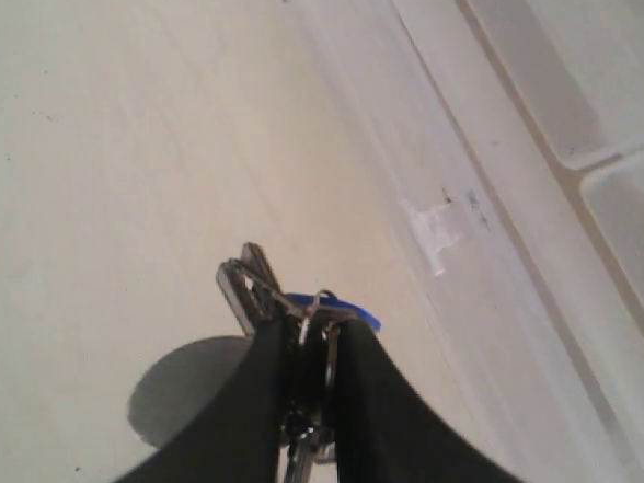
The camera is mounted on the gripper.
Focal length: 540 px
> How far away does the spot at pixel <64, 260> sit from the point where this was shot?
Around 266 millimeters.
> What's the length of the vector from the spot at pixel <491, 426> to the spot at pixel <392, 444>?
Around 234 millimeters.
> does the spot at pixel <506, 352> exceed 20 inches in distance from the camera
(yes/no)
No.
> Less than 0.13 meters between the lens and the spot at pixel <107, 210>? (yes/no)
No.
